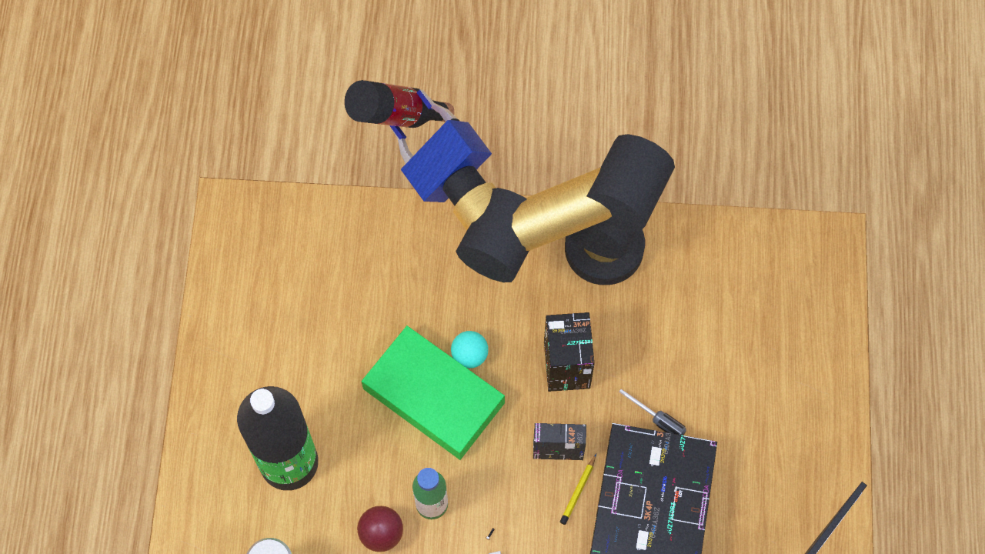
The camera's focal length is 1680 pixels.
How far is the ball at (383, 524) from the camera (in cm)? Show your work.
Actual size ~ 6.4 cm
Edge pixels: (364, 544), (396, 512)
Apparent size = sqrt((396 - 364)**2 + (544 - 512)**2) = 45 px
Depth = focal length * actual size / apparent size = 1680 * 6.4 / 45 = 238.9 cm
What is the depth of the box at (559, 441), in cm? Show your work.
Actual size ~ 7.5 cm
Edge pixels: (533, 440), (585, 442)
Apparent size = sqrt((585 - 533)**2 + (442 - 440)**2) = 52 px
Depth = focal length * actual size / apparent size = 1680 * 7.5 / 52 = 242.3 cm
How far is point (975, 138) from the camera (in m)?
3.44
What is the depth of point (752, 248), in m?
2.63
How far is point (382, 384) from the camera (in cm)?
250.5
